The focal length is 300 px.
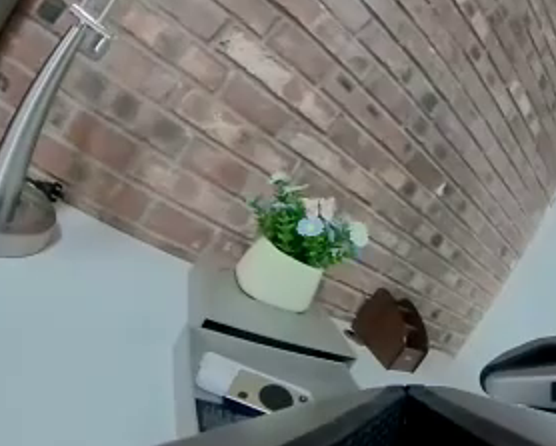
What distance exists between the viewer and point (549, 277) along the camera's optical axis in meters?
0.71

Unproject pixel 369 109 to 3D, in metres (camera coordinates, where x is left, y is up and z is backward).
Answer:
(-0.162, 0.223, -0.549)

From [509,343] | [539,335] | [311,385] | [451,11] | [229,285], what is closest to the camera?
[311,385]

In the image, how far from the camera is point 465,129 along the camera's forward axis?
1.990 ft

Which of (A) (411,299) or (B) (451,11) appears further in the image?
(A) (411,299)

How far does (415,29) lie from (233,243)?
0.54 meters

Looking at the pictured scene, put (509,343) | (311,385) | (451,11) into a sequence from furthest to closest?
(509,343), (451,11), (311,385)

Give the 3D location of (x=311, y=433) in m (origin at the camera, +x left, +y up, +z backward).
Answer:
(-0.005, -0.056, -0.072)

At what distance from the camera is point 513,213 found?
2.439 feet

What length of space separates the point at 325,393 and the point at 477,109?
27.30 inches

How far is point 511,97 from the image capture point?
0.60 meters

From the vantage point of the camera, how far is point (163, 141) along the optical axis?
0.50 m

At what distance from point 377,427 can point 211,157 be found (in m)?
0.50

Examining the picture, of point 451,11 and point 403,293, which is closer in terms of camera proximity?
point 451,11

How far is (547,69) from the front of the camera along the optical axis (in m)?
0.59

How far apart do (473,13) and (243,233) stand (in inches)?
27.01

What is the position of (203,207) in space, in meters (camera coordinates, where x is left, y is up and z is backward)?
(0.127, 0.027, -0.547)

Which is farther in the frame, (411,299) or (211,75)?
(411,299)

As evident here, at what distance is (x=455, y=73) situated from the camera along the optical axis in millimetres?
556

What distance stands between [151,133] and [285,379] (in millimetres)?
411

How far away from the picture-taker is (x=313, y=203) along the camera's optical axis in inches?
17.34

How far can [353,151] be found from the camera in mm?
571

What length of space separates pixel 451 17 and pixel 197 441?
760mm
